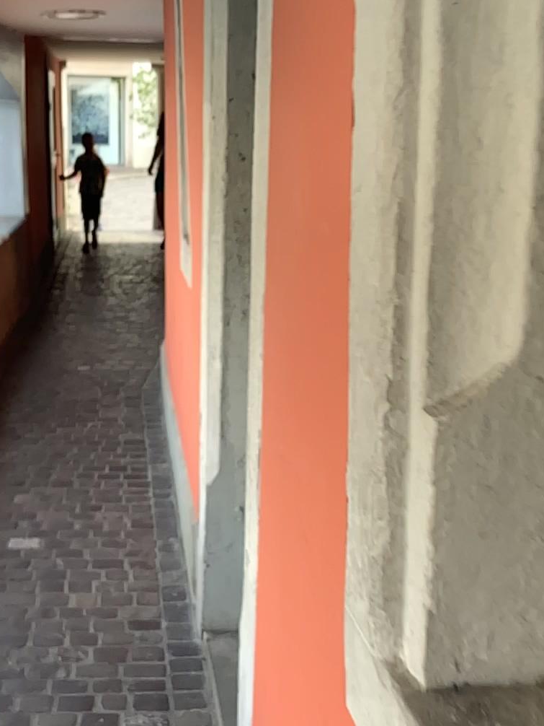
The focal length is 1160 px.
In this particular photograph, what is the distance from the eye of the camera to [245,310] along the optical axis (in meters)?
2.95

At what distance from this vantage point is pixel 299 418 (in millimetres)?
1466

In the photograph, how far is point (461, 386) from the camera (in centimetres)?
97

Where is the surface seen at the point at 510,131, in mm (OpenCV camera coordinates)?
(184, -177, 934)

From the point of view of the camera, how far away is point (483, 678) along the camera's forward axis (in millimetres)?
1022

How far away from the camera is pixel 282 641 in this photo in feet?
5.09

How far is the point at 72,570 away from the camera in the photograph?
369 centimetres

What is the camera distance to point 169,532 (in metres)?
4.05

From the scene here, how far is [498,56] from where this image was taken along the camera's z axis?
0.93m

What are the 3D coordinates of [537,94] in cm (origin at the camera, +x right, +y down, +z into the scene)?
(20, -20, 93)

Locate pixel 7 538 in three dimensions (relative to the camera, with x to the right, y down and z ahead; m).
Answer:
(-0.92, 0.61, 3.95)

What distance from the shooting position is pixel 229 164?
297cm
